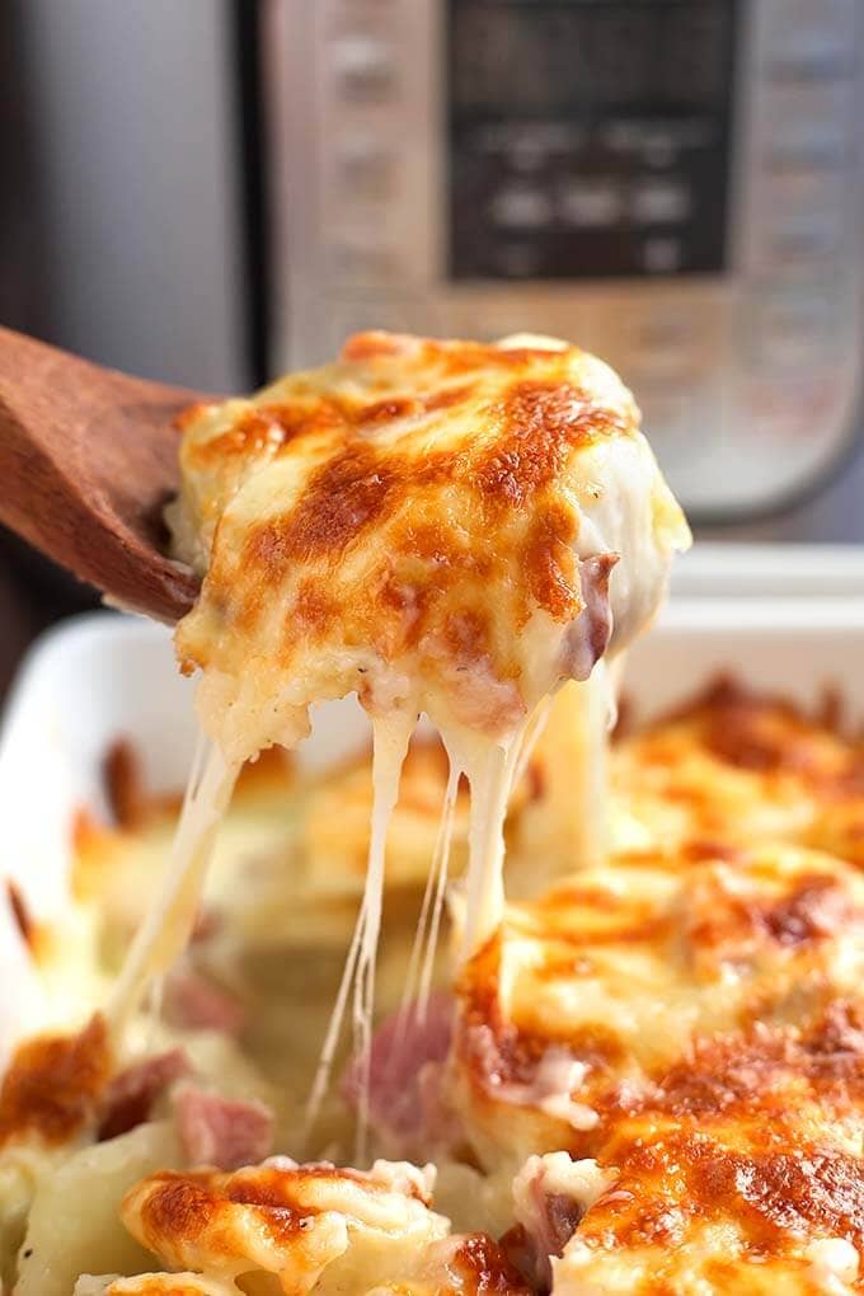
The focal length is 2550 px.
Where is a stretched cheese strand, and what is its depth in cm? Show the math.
Location: (374, 895)
Endpoints: (357, 1163), (397, 712)
Size in pixels = sqrt((397 - 357)^2 + (1163 - 712)^2) = 453 px
Physical size: about 6.0 cm
Depth = focal length * physical size / size in pixels = 2550 * 6.0 / 453 = 33.8 cm
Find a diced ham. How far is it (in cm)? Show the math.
Location: (405, 1071)
Endpoints: (384, 1137), (433, 994)
Size in pixels = sqrt((433 - 384)^2 + (1137 - 994)^2) = 151 px
Physical size: about 2.2 cm
Depth = focal length * physical size / size in pixels = 2550 * 2.2 / 151 = 37.2 cm
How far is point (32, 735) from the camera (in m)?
0.441
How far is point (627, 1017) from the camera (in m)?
0.357
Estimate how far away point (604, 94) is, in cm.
49.2
